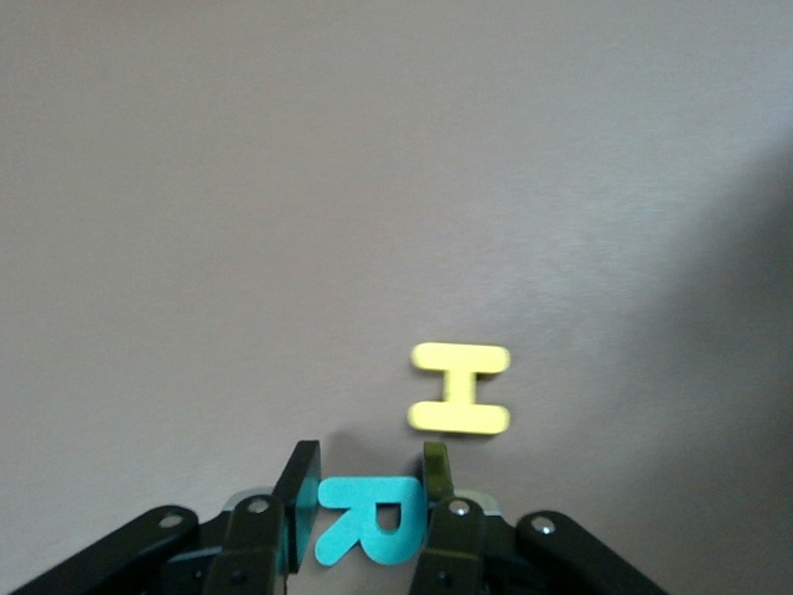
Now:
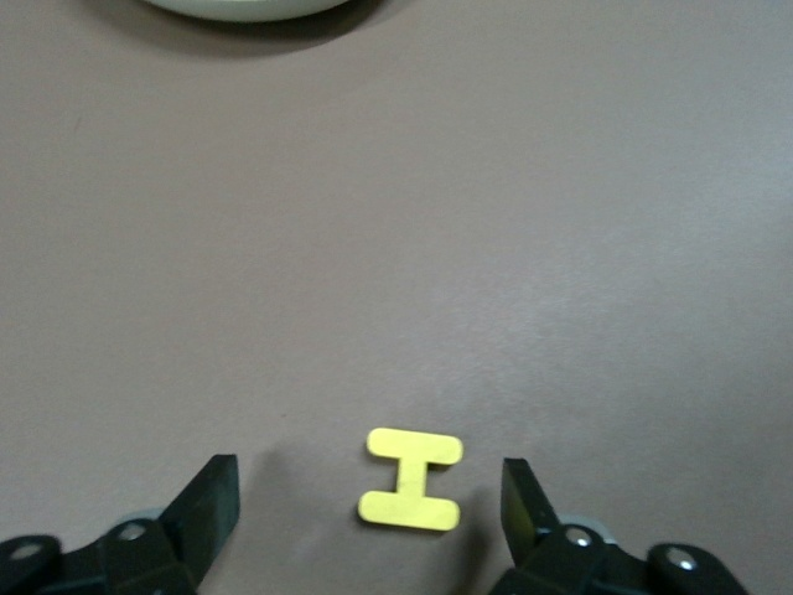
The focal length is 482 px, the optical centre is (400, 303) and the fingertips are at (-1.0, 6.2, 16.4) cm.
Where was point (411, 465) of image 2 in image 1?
[459, 376]
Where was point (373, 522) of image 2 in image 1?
[425, 430]
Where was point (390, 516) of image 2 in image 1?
[441, 423]
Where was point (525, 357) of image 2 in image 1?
[570, 264]
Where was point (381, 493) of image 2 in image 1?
[430, 403]
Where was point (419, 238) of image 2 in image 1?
[452, 152]
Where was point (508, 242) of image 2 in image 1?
[547, 147]
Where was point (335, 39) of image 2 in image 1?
out of view
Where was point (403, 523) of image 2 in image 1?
[454, 429]
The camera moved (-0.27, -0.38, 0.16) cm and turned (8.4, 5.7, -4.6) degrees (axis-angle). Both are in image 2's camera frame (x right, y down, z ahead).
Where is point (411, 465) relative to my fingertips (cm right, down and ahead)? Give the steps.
In image 1: (459, 376)
Lens distortion: small
Without the rotation = (459, 376) rotated by (-8.4, -5.7, 4.6) degrees = (403, 452)
Parallax in y = 452 - 465 = -13 px
Pixels from centre = 452 - 303 = 149 px
Depth = (focal length * move down - pixels from centre * move ahead) / parallax = (482 * (-0.38) - 149 * 0.16) / (-13) = (-183.16 - 23.84) / (-13) = -207 / (-13) = 15.9 cm
Right of the camera = (x - centre x) * depth / focal length = (411 - 400) * 15.9 / 482 = 0.4 cm
Down from the camera = (y - centre y) * depth / focal length = (465 - 303) * 15.9 / 482 = 5.3 cm
Offset = (right, down, depth) - fingertips = (0.4, 5.3, 15.9) - (-1.0, 6.2, 16.4) = (1.4, -0.9, -0.5) cm
Between the fingers? yes
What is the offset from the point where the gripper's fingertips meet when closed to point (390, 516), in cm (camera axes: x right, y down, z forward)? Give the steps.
In image 1: (441, 423)
Lens distortion: small
Without the rotation = (441, 423) rotated by (-8.4, -5.7, 4.6) degrees = (381, 502)
Parallax in y = 502 - 516 = -14 px
Pixels from centre = 502 - 303 = 199 px
Depth = (focal length * move down - pixels from centre * move ahead) / parallax = (482 * (-0.38) - 199 * 0.16) / (-14) = (-183.16 - 31.84) / (-14) = -215 / (-14) = 15.4 cm
Right of the camera = (x - centre x) * depth / focal length = (390 - 400) * 15.4 / 482 = -0.3 cm
Down from the camera = (y - centre y) * depth / focal length = (516 - 303) * 15.4 / 482 = 6.8 cm
Offset = (right, down, depth) - fingertips = (-0.3, 6.8, 15.4) - (-1.0, 6.2, 16.4) = (0.7, 0.6, -1.0) cm
Between the fingers? yes
